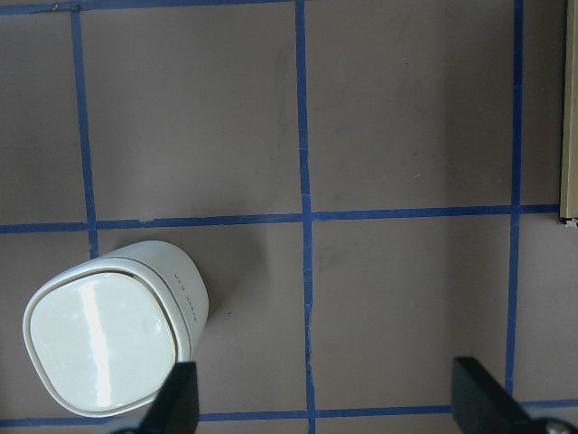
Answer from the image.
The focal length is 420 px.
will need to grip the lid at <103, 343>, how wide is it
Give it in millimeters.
120
